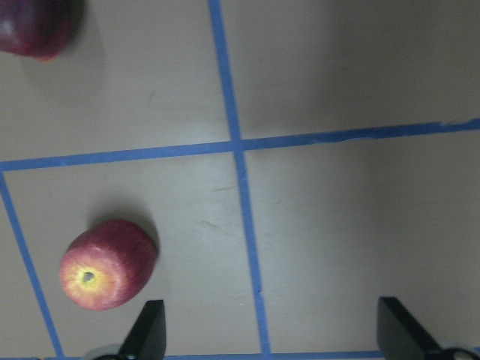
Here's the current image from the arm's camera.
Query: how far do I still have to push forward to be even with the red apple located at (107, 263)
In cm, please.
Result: 13.1
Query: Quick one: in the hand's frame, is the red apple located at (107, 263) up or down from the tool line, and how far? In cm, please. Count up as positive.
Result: -2.7
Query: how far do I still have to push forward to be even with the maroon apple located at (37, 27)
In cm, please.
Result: 10.3
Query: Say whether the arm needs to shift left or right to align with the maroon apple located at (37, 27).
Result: left
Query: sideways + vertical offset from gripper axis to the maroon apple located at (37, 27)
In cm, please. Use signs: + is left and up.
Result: [+15.8, +15.6]
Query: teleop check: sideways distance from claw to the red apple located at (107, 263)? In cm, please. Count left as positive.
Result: +12.7
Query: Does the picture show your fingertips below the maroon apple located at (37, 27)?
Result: yes
